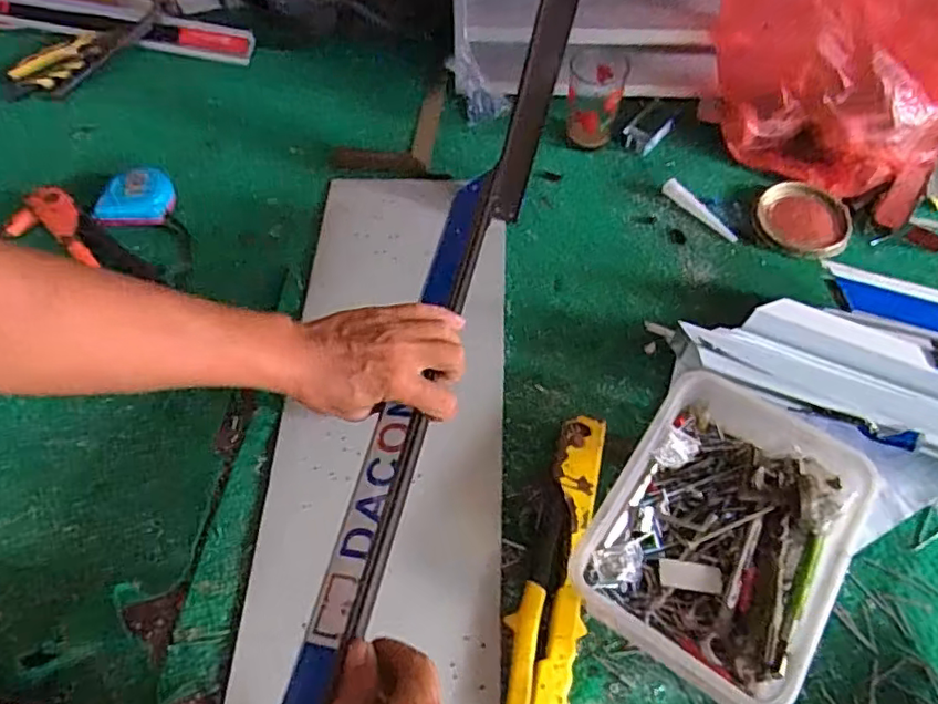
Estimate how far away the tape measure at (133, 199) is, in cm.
73.3
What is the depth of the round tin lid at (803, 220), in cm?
72.7
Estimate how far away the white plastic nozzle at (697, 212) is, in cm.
73.8
